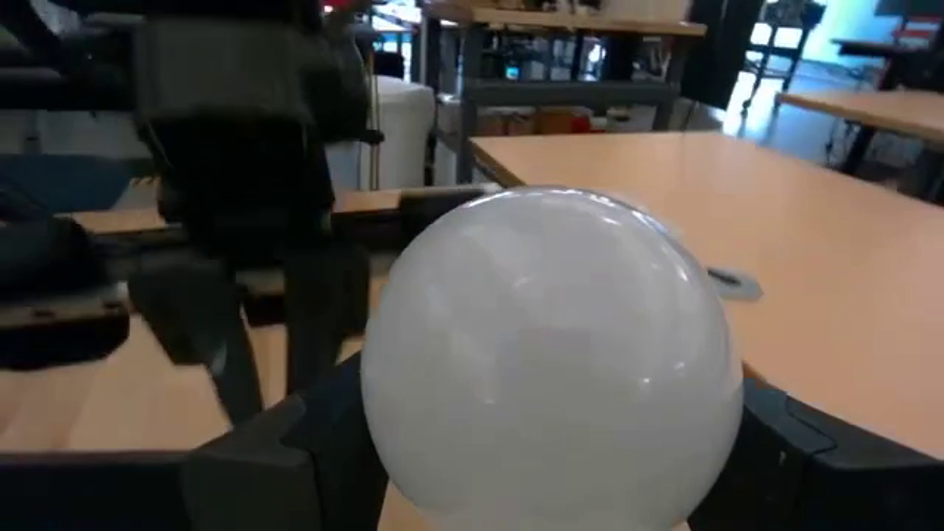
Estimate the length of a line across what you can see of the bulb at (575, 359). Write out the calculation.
Actual span ≈ 5.7 cm
Opposite edges: (363, 359), (736, 359)
Span in pixels = 736 − 363 = 373 px
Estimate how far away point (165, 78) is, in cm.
13.9
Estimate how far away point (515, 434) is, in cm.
6.6
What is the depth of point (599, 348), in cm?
6.6
